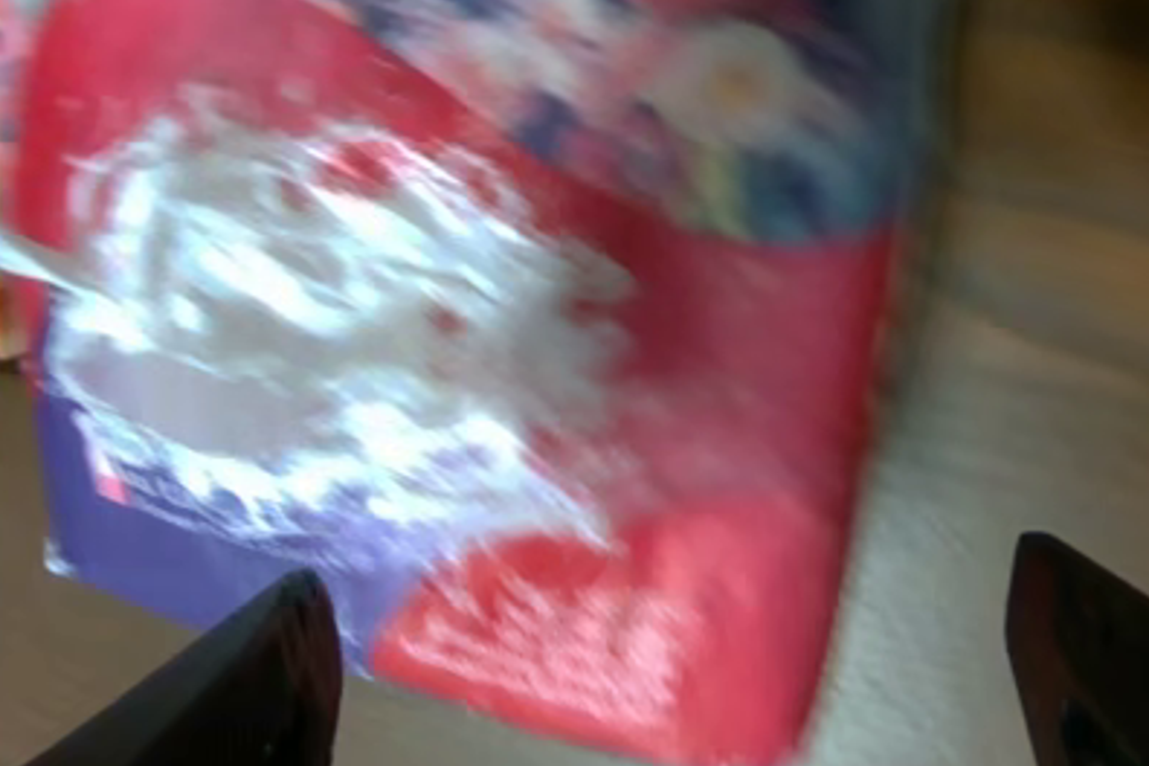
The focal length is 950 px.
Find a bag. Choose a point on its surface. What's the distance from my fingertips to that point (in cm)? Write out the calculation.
Where the fingertips would meet: at (642, 635), depth: about 9.5 cm
Bag: at (462, 88), depth: about 10.3 cm
Ahead = object depth - fingertip depth = 10.3 - 9.5 = 0.8 cm
Right of the fingertips: about -2.0 cm
Down from the fingertips: about -5.7 cm
Total distance = sqrt(ahead^2 + right^2 + down^2) = sqrt(0.8^2 + (-2.0)^2 + (-5.7)^2) = 6.1 cm
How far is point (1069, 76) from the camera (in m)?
0.137
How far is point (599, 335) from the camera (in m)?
0.106
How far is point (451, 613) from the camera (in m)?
0.125
